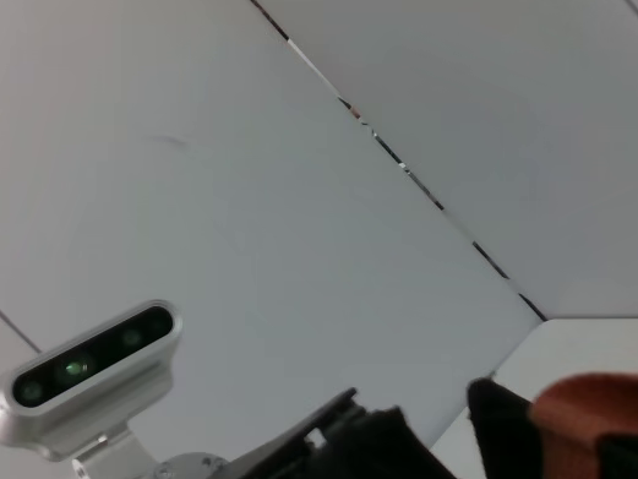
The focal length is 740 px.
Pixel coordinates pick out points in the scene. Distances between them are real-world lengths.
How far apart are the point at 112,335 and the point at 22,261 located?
19.54 inches

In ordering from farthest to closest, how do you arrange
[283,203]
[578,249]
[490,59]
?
1. [283,203]
2. [578,249]
3. [490,59]

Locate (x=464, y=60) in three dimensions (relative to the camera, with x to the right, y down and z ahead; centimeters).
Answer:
(12.0, -14.8, 61.3)

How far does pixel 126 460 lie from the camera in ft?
0.982

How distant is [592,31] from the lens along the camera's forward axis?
491mm

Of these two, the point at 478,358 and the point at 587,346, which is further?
the point at 478,358

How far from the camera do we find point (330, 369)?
0.792 metres

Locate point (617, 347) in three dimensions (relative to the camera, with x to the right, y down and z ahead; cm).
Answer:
(26.8, 9.7, 66.6)

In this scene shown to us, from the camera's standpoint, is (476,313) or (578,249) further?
(476,313)

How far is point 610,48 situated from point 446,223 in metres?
0.369

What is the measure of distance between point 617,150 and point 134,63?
478 mm

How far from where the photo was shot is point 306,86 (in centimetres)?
81.3

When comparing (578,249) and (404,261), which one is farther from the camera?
(404,261)

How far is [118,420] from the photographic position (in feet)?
0.961

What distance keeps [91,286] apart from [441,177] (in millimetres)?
375

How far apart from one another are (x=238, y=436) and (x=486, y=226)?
1.117 feet

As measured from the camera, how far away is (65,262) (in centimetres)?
73.4

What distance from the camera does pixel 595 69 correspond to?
512 millimetres

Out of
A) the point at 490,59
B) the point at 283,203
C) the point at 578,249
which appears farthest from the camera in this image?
the point at 283,203

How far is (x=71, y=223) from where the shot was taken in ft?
2.425

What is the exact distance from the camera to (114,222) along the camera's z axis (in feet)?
2.458

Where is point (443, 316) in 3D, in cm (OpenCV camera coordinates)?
(14.0, 8.7, 83.0)

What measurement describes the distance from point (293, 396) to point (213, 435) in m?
0.090
